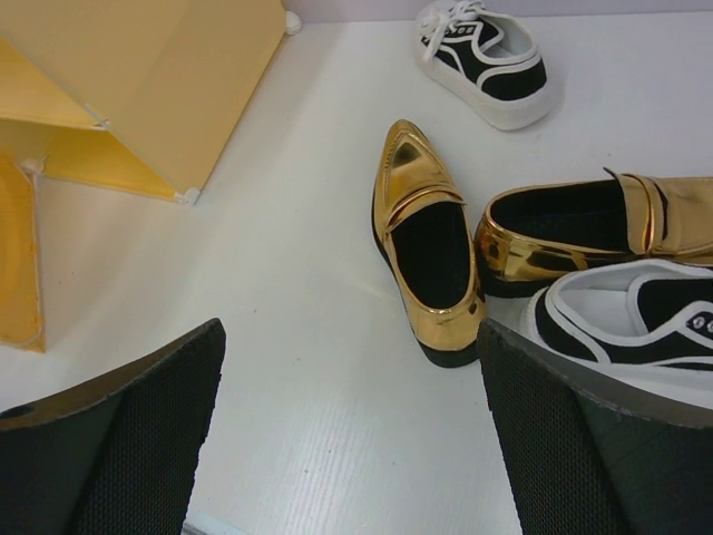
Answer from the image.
[request] Robot, how far are your fingertips from the white sneaker near [641, 323]? Measure in cm. Number only.
[reply] 31.1
